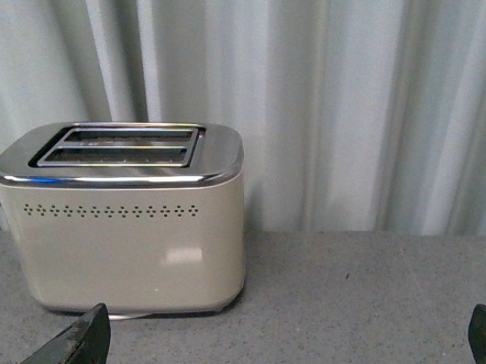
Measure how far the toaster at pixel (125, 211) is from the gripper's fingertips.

13 inches

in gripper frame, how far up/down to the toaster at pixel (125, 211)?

down by 5 inches

